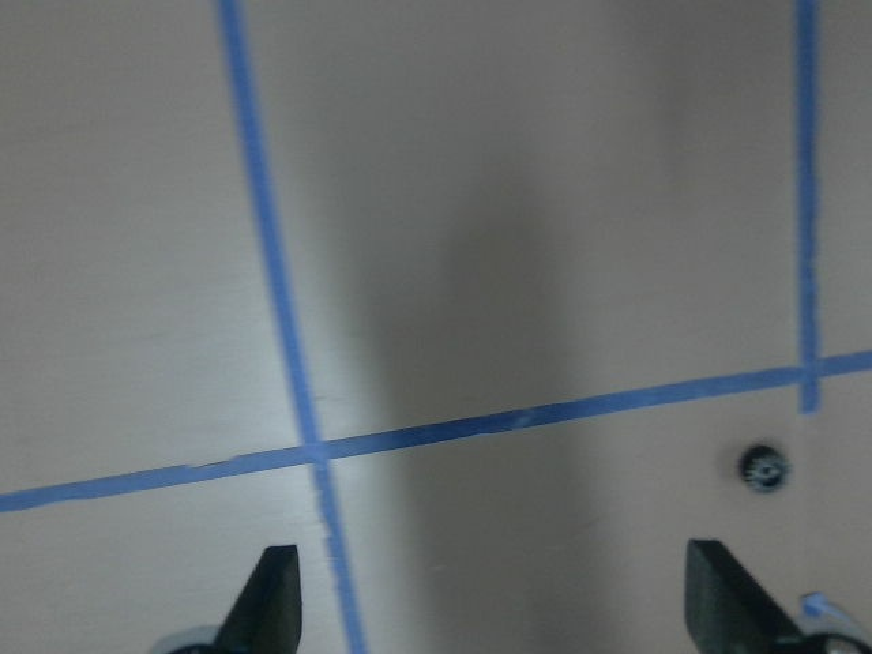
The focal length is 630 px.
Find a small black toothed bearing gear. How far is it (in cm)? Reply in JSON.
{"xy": [765, 469], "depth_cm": 31.4}
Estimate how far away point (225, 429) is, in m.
0.313
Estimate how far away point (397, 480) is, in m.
0.318
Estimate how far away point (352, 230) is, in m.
0.291
